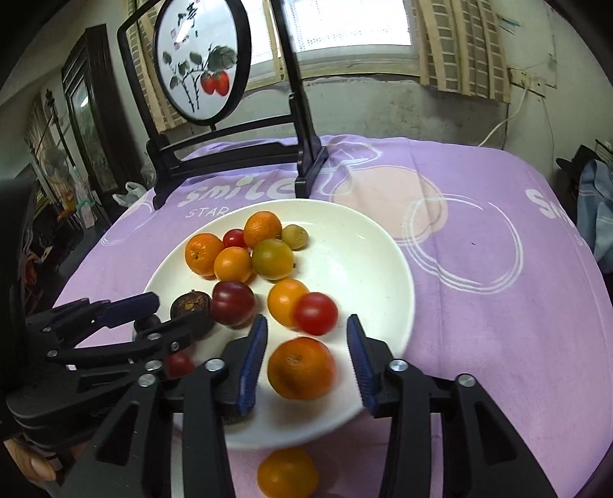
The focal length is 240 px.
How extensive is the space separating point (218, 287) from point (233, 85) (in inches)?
10.96

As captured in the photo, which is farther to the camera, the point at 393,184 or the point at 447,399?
the point at 393,184

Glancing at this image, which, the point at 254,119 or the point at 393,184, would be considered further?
the point at 254,119

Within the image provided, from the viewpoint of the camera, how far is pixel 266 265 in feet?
0.68

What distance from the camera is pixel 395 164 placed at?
12.85 inches

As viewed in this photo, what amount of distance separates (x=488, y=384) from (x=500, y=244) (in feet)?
0.50

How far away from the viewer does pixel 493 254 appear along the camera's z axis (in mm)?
186

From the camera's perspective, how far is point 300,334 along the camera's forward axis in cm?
18.1

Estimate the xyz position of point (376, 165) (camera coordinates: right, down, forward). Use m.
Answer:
(0.106, -0.147, 0.334)

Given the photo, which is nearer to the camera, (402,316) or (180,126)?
(402,316)

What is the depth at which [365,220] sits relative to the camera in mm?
223

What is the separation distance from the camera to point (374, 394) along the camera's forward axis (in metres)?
0.07

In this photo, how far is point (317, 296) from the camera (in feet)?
0.52

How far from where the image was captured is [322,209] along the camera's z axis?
10.03 inches

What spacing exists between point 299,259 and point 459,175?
10.61 inches

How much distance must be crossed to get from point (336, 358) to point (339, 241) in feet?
0.39

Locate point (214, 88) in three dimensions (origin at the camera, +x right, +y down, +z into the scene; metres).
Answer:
(-0.147, -0.271, 0.277)
